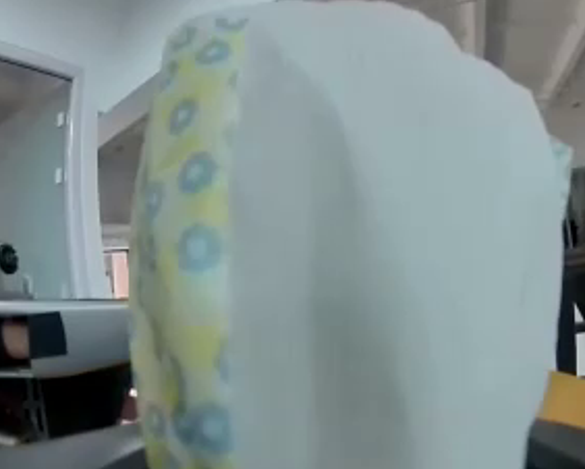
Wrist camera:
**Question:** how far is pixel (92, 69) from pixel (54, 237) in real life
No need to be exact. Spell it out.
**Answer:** Three feet

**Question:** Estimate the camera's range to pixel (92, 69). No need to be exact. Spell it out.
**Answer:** Five feet

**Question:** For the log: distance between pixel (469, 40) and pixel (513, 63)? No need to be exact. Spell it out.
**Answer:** Three feet

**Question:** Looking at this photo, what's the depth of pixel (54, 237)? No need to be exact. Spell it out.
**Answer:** Five feet

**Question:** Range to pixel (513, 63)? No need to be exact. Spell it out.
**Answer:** Eleven feet

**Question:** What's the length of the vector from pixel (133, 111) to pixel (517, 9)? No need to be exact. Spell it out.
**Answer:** Twelve feet

